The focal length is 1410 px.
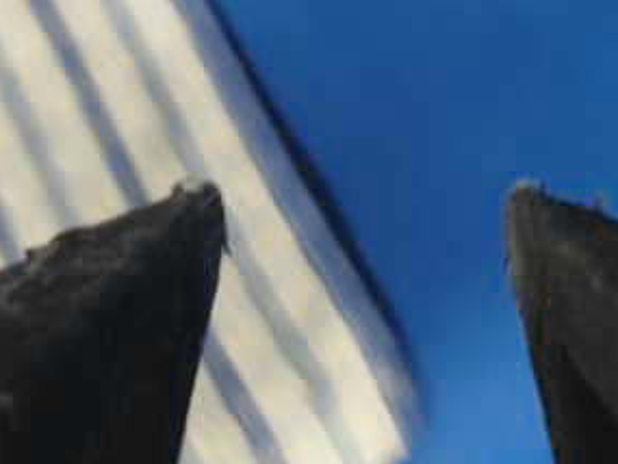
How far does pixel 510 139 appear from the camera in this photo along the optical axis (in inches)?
10.77

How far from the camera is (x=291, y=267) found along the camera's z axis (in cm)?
27.3

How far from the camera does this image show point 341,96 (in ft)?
0.914

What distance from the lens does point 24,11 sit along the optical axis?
28.7 cm

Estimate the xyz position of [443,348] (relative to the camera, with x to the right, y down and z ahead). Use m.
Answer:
(0.025, 0.022, 0.268)

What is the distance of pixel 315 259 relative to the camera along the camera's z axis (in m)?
0.273

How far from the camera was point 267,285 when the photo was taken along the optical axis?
0.896ft

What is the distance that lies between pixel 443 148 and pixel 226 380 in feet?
0.201

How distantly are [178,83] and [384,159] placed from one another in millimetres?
44

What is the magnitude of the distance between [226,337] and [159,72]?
0.055 m

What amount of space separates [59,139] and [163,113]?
2.1 cm

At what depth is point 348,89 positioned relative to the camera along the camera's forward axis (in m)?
0.279

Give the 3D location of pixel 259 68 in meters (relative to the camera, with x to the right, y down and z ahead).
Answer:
(-0.010, -0.033, 0.281)

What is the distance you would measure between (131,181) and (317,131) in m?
0.038

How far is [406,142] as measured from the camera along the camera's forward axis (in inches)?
10.83

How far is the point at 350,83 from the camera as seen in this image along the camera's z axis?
0.279 metres

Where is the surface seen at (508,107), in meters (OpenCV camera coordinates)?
(0.039, -0.024, 0.275)
